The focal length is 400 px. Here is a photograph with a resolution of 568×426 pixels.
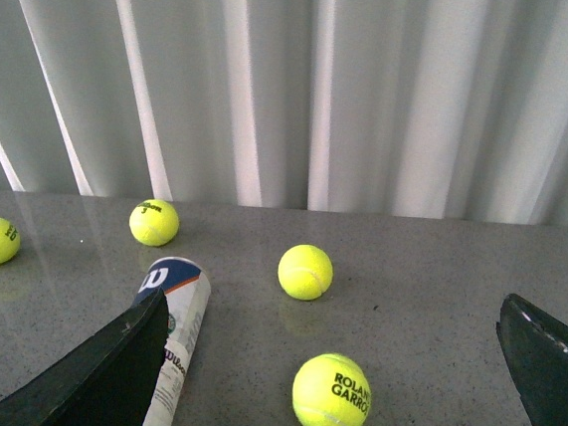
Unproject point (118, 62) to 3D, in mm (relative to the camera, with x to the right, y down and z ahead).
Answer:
(-258, -236, 623)

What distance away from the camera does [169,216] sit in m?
0.58

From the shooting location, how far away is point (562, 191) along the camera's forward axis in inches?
26.22

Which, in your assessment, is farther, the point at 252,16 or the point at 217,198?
the point at 217,198

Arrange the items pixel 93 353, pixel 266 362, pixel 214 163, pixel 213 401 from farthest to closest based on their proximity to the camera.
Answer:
pixel 214 163 → pixel 266 362 → pixel 213 401 → pixel 93 353

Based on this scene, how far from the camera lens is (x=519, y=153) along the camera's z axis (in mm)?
615

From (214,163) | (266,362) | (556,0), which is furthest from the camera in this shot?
(214,163)

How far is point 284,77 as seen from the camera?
1.964 feet

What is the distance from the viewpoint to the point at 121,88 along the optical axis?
25.57 inches

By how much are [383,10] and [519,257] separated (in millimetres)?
405

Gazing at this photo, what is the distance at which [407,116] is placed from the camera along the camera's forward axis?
0.61 meters

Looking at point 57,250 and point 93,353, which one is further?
point 57,250

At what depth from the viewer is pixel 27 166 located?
72.5 centimetres

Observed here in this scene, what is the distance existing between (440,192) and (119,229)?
526 mm

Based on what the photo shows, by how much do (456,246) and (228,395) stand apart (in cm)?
39.9

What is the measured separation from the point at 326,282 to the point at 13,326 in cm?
36.6

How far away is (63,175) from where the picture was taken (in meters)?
0.74

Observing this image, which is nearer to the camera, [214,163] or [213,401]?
[213,401]

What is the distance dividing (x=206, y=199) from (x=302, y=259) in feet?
1.09

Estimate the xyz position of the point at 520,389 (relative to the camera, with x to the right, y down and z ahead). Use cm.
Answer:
(5.5, 4.1, 8.9)

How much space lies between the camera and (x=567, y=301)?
490 millimetres

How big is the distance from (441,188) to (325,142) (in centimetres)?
20.9

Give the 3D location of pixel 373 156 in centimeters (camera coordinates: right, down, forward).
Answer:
(15.1, -9.5, 66.5)
